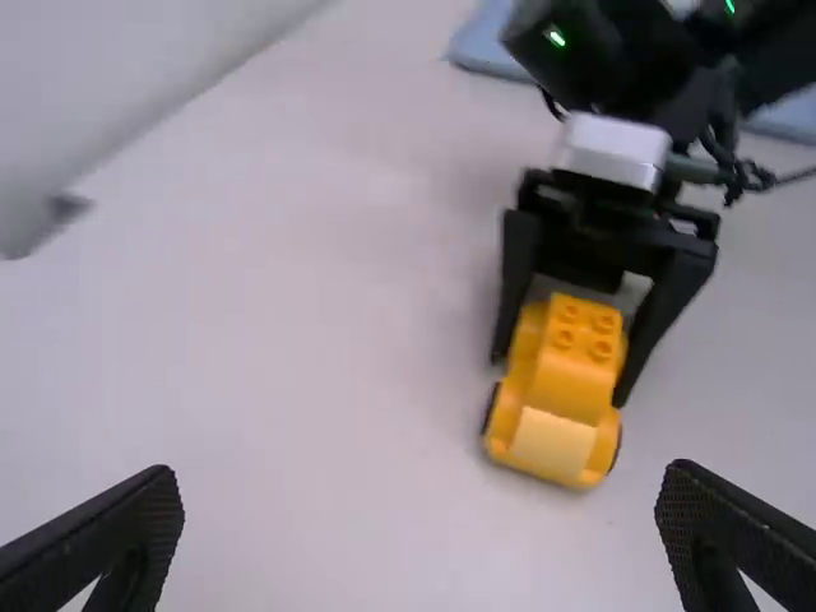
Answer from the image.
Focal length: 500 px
remaining gripper advance to the car (cm):
11.7
the car horizontal side vs hand:
right
